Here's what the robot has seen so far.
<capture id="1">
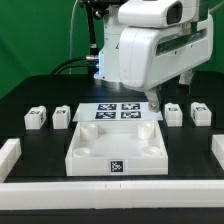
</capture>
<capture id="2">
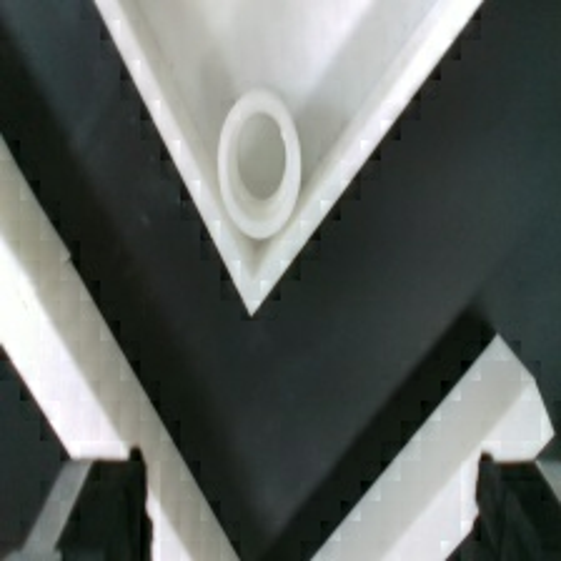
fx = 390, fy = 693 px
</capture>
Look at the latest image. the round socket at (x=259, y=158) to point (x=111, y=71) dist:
68mm.
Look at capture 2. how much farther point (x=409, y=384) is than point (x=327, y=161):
30mm.
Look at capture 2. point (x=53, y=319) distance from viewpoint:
165mm.
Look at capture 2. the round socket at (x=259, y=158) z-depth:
182mm.
